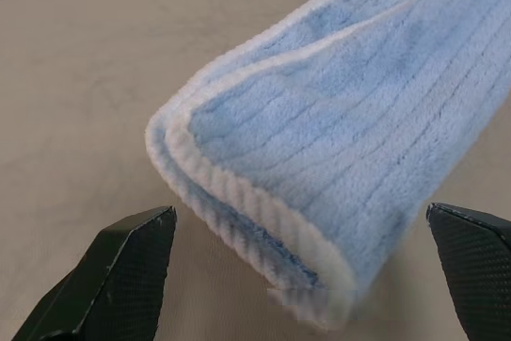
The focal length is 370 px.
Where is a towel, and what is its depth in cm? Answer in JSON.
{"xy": [310, 142], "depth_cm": 12.3}
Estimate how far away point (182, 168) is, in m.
0.110
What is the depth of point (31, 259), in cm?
12.1
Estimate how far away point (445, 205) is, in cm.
9.7
